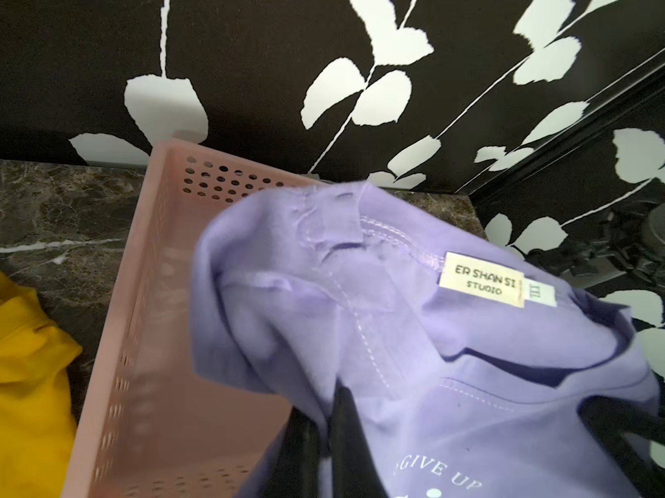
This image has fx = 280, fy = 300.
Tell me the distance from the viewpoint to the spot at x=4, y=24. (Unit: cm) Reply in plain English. The distance between the lens and the spot at x=4, y=24 is 17.9 cm.
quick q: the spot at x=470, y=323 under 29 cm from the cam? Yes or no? yes
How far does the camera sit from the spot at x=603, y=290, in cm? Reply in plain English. The camera is separated from the spot at x=603, y=290 by 52.3 cm.
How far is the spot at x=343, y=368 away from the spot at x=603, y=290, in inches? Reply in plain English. The segment joining the spot at x=343, y=368 and the spot at x=603, y=290 has a length of 25.7 in.
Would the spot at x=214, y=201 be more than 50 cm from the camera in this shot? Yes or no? no
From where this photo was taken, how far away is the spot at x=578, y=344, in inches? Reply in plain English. From the lens, the spot at x=578, y=344 is about 5.7 in away.
